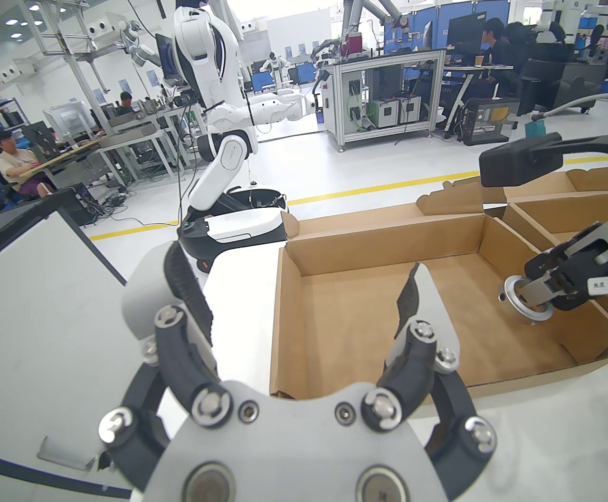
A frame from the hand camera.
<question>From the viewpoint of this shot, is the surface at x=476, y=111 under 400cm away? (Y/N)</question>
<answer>Y</answer>
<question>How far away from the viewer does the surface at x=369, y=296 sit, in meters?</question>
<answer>about 0.331m</answer>
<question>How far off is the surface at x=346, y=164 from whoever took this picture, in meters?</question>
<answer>about 2.451m</answer>
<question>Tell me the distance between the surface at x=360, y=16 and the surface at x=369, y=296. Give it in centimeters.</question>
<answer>about 341.7cm</answer>
